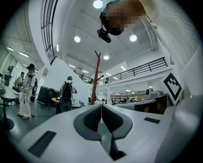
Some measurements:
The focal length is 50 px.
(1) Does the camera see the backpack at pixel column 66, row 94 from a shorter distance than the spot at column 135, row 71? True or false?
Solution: true
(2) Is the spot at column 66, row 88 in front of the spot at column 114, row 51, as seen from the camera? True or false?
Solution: true
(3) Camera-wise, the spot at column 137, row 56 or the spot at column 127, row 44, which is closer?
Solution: spot at column 127, row 44
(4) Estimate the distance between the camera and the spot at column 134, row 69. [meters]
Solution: 4.32
